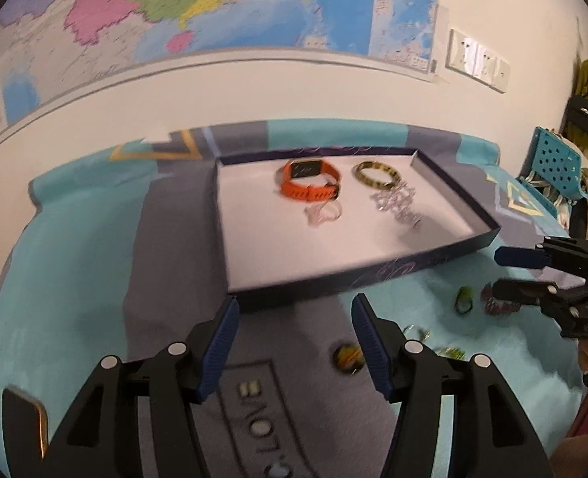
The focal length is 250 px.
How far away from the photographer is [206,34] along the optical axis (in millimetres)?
224

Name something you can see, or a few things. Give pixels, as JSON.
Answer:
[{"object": "orange watch", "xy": [309, 179]}]

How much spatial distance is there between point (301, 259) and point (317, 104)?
26.1cm

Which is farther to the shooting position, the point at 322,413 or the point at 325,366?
the point at 325,366

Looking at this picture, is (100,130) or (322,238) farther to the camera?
(100,130)

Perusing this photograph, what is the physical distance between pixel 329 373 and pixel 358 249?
0.379 ft

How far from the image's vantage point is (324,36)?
0.864 feet

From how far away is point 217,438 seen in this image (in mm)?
104

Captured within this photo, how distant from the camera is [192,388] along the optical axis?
60 millimetres

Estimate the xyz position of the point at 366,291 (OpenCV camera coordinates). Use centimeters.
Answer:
(5.8, 4.2, 18.9)

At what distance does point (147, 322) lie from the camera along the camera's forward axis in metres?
0.151

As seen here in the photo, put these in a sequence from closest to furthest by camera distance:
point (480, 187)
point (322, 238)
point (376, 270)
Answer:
point (376, 270) < point (322, 238) < point (480, 187)

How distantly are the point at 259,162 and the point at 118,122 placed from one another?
22.9 cm

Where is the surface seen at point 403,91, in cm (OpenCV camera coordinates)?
(19.5, -26.2, 35.0)

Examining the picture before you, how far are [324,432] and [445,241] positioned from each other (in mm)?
222

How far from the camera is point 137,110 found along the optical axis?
0.865 feet

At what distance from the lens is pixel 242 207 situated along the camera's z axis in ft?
0.819

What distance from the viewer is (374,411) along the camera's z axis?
0.400 ft
